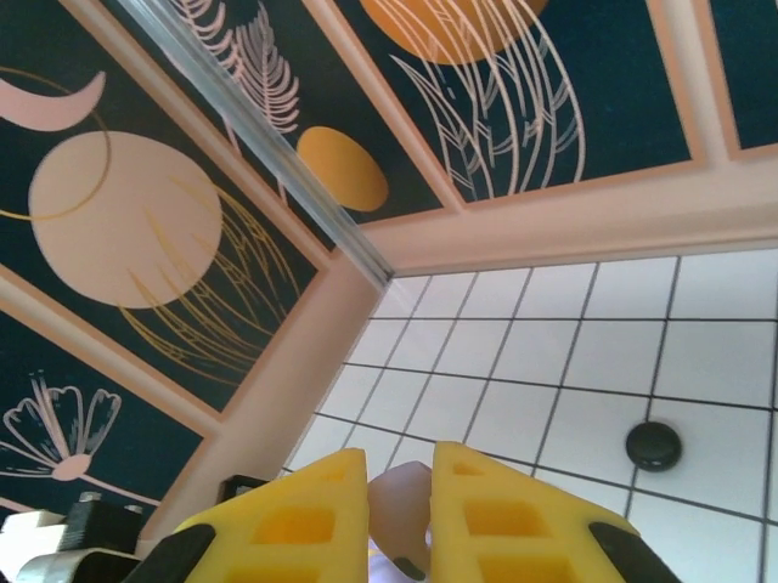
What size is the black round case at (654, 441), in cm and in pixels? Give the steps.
Real span ≈ 4.6 cm
Edge pixels: (654, 422), (654, 471)
Span in the image = 471 - 422 = 49 px
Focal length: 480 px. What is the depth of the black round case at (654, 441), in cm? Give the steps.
Distance = focal length * real span / span in the image = 480 * 4.6 / 49 = 45.1 cm
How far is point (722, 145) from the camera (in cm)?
49.6
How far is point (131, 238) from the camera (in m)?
0.685
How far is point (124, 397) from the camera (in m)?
0.671
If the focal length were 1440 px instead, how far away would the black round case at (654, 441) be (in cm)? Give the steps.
Distance = focal length * real span / span in the image = 1440 * 4.6 / 49 = 135.2 cm
